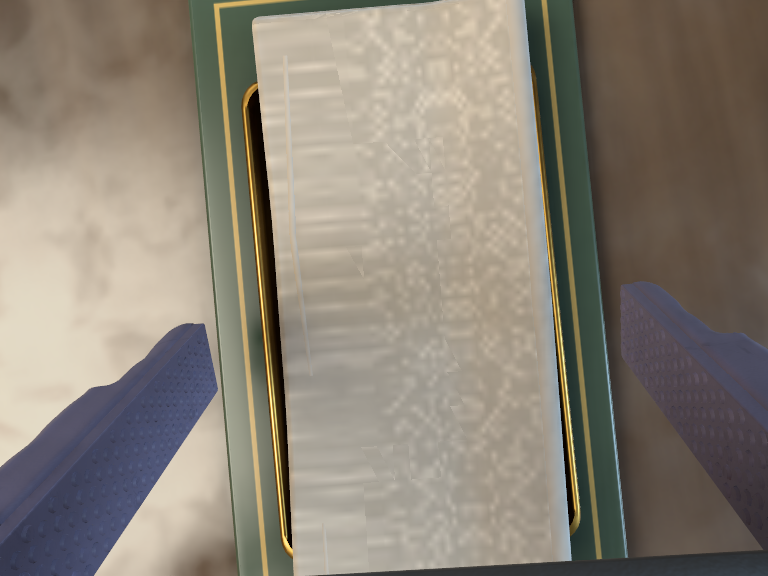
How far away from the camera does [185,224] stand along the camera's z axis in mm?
265

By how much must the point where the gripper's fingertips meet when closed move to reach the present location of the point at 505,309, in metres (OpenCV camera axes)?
(0.035, -0.009, 0.026)

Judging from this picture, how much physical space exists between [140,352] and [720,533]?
24.0cm

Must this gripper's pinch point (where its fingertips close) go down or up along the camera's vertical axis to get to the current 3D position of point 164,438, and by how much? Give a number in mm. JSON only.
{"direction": "down", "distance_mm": 23}

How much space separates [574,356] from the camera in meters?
0.252

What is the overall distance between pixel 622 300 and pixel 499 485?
0.259 feet

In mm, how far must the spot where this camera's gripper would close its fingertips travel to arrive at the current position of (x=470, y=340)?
37

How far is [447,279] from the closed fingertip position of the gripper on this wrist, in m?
0.039

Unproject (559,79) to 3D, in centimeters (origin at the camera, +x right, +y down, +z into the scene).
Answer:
(6.8, -8.1, 25.4)

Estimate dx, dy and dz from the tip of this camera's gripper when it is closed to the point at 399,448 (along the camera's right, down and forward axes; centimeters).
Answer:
(-0.3, 4.1, 2.8)

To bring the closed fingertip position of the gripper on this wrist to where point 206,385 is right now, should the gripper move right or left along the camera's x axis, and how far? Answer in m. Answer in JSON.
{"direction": "left", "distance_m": 0.064}

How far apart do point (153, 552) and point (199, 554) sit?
0.018 m

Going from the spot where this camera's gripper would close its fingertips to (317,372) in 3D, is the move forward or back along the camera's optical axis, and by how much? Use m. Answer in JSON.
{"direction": "forward", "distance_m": 0.031}

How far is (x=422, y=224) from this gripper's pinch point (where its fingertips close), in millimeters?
51

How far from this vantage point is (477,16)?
0.743ft

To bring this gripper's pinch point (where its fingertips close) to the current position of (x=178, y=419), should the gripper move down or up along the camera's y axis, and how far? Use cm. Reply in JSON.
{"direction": "down", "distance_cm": 2.0}

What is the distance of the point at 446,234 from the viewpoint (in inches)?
9.41

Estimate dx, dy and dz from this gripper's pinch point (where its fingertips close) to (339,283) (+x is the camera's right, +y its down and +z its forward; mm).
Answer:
(-25, -18, 32)

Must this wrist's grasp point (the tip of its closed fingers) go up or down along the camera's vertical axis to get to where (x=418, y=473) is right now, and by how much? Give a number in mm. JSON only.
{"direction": "down", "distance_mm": 50}

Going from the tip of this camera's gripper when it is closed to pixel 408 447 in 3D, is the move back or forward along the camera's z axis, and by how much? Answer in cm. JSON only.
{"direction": "forward", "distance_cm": 2.8}
